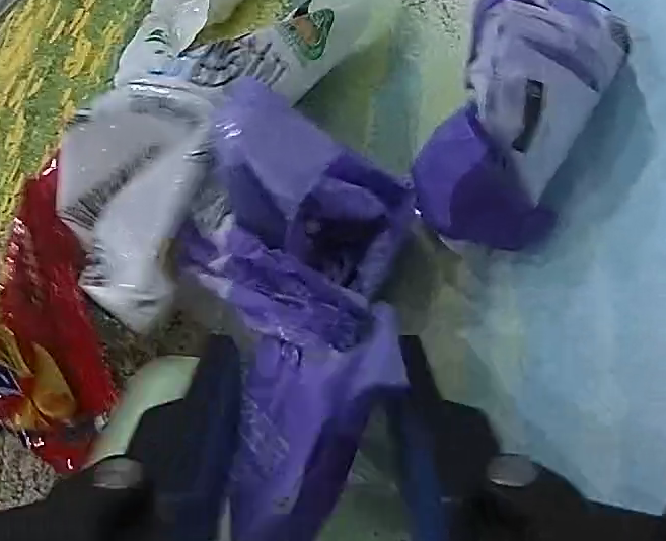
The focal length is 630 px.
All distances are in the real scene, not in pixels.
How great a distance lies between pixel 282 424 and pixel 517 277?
0.061m

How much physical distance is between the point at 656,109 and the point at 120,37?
250 millimetres

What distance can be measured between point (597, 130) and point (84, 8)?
308 mm

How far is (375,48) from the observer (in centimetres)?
18.3

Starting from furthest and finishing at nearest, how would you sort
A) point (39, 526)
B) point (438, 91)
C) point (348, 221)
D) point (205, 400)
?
point (438, 91), point (348, 221), point (205, 400), point (39, 526)

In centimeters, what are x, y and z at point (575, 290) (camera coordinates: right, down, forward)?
(5.1, 0.5, 12.4)

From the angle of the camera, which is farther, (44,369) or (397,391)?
(44,369)

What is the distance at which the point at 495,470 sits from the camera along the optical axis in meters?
0.082

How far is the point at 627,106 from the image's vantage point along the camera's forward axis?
0.131m

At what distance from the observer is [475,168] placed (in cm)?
11.2

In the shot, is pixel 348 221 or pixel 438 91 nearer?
pixel 348 221

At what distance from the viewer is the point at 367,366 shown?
4.20 inches

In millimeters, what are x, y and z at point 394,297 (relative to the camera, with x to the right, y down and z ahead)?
(15, 6, 146)

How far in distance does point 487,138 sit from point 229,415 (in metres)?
0.067

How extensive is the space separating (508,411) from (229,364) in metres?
0.057

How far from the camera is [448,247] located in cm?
14.4

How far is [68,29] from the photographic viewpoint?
1.062 ft

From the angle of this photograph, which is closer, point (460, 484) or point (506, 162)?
point (460, 484)

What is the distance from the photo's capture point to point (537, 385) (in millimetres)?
121

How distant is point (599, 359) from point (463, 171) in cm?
4.7

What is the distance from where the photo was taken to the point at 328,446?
10.1cm

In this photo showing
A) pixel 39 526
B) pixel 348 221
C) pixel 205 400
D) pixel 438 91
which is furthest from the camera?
pixel 438 91

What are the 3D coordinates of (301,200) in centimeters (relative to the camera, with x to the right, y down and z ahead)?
(-0.6, -1.3, 11.8)
